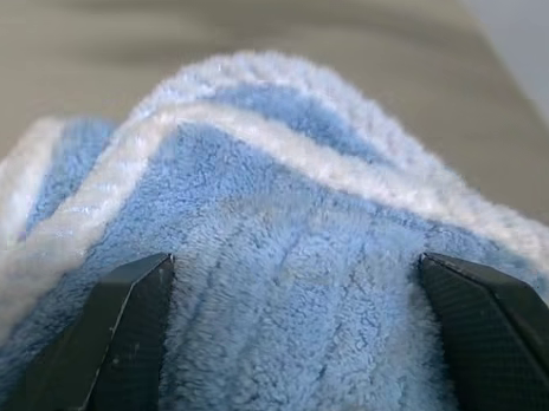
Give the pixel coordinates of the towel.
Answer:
<288, 313>
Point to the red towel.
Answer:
not in view
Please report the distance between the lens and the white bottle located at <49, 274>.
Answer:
not in the image
